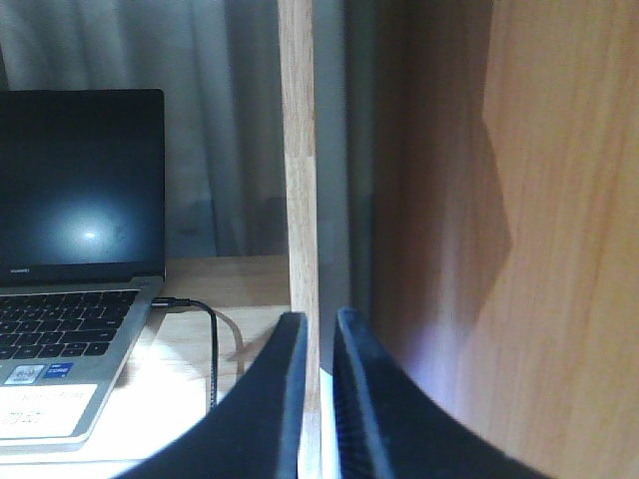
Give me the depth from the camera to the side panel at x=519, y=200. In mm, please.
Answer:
About 348 mm
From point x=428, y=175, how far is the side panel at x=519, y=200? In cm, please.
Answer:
About 15.7 cm
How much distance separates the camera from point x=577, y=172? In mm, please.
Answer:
About 282 mm
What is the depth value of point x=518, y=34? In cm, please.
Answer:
About 34.6 cm
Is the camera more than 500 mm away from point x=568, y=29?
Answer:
No
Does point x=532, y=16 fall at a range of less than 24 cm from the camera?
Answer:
No
